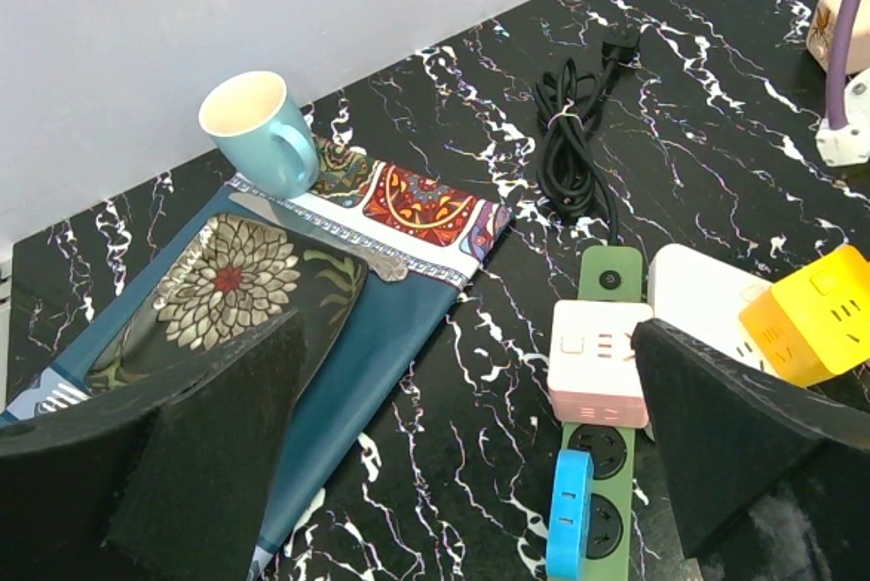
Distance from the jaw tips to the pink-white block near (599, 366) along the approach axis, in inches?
3.4
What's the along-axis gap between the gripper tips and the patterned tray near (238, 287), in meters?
0.230
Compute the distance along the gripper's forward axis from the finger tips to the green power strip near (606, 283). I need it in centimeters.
18.1
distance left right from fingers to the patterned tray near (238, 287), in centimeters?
left 21.4
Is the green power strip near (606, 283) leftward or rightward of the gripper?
right
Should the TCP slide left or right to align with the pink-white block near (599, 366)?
right
